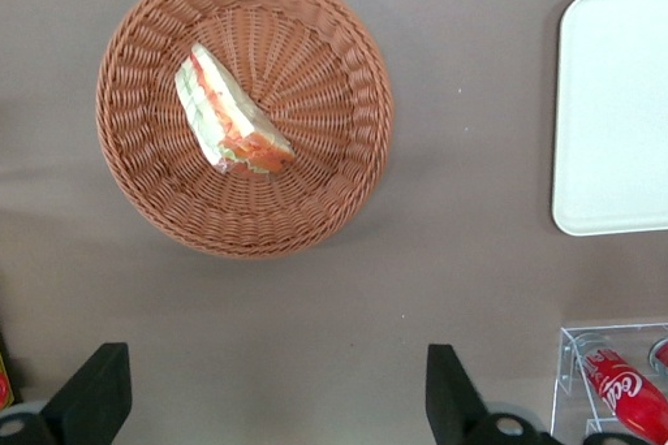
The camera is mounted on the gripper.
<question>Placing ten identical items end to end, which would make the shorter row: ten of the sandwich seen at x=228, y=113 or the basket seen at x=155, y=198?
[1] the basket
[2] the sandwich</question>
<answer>2</answer>
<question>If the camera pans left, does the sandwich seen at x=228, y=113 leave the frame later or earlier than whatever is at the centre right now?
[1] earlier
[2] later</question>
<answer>2</answer>
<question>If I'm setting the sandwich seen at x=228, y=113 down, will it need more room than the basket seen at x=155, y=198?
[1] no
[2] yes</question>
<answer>1</answer>
